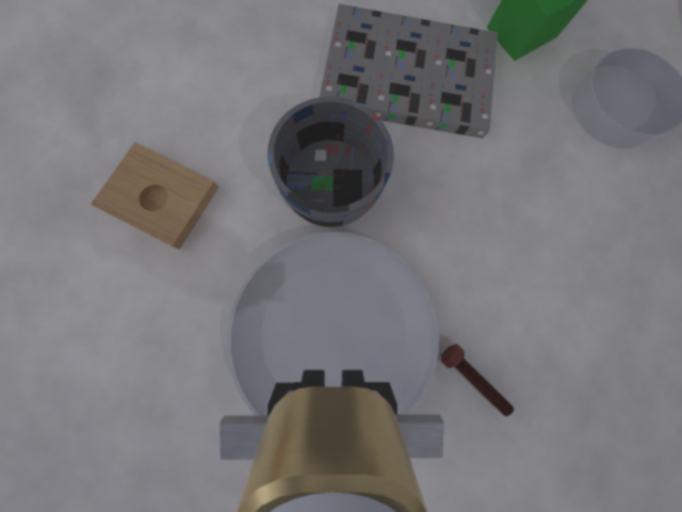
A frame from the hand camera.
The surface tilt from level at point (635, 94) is 0°.
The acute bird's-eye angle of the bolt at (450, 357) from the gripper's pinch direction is 45°.
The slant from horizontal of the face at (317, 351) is 0°.
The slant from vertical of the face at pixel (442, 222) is 90°.
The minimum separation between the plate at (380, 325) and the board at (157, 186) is 7.3 cm.
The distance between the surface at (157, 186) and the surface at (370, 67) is 23.9 cm.
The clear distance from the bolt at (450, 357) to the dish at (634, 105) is 26.6 cm.
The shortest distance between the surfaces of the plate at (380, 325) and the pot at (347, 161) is 0.6 cm.
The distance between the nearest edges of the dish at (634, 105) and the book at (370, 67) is 9.3 cm.
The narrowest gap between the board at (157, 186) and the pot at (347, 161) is 5.9 cm.
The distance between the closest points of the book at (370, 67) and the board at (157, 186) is 12.9 cm.
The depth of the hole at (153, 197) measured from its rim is 0.9 cm.
